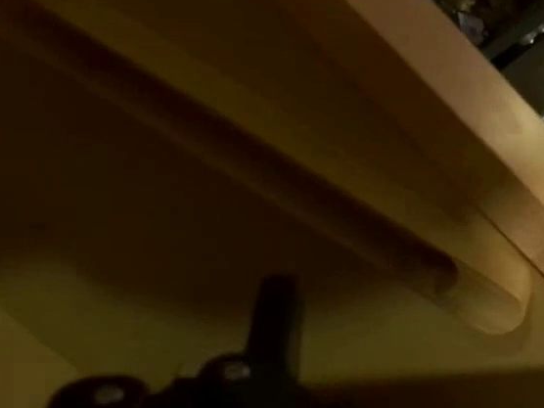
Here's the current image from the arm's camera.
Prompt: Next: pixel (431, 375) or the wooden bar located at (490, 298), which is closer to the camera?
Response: The wooden bar located at (490, 298).

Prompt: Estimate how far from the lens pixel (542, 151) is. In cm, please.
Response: 23.6 centimeters.

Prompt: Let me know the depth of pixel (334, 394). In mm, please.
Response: 335 millimeters.

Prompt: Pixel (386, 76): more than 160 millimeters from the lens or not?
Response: Yes.

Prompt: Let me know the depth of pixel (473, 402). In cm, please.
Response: 29.1 centimeters.

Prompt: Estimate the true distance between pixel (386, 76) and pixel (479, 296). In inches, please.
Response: 3.2 inches.

